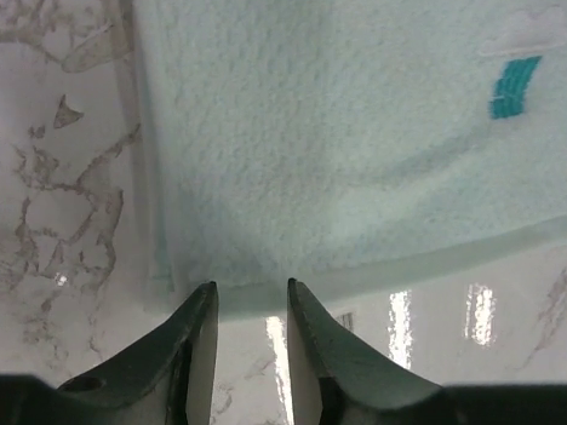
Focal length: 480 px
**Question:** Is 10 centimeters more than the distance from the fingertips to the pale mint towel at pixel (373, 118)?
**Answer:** Yes

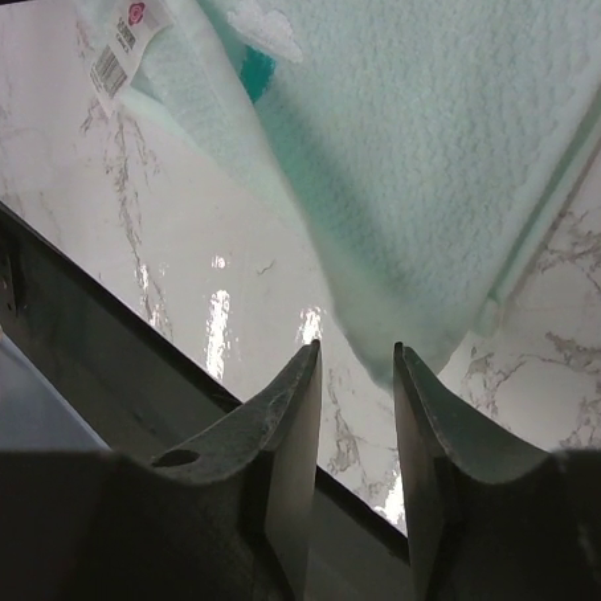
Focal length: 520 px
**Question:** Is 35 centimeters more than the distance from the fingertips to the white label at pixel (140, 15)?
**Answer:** Yes

